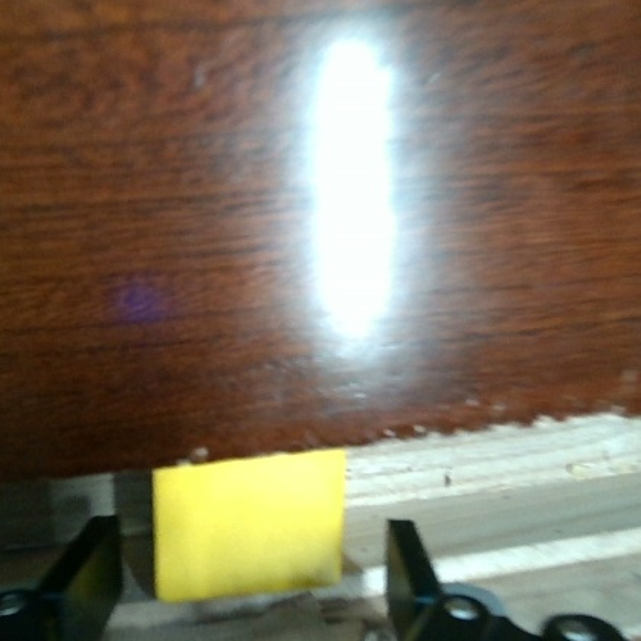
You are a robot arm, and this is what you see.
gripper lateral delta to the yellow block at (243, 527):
Left: 0.3 centimeters
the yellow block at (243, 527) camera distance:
15.3 centimeters
